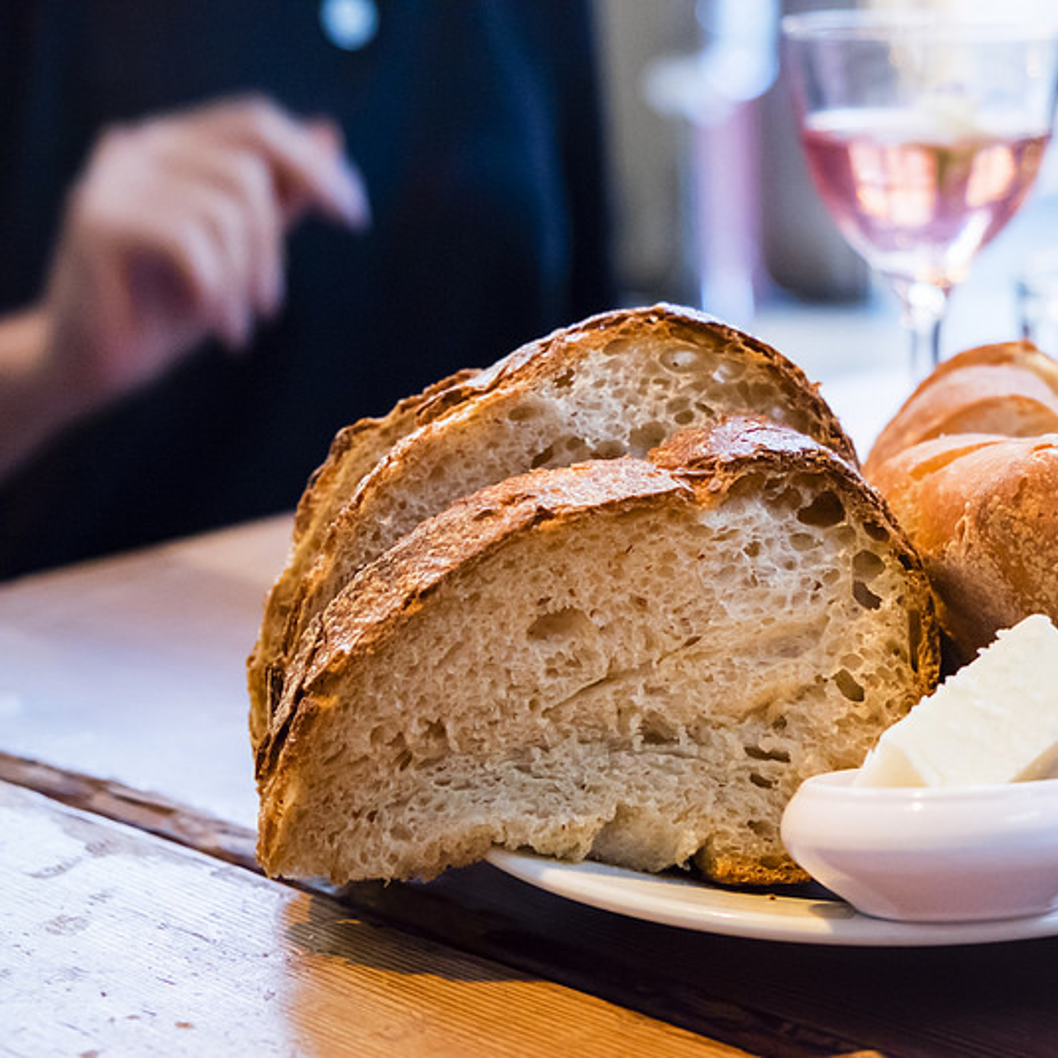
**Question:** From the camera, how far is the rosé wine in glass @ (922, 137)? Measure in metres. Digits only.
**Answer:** 0.733

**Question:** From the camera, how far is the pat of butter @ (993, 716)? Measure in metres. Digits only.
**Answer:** 0.441

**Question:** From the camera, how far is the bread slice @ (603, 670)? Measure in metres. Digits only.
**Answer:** 0.473

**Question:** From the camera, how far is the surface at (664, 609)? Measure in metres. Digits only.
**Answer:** 0.474

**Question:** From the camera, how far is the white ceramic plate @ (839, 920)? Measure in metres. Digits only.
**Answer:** 0.436

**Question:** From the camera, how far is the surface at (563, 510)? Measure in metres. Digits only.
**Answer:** 0.460

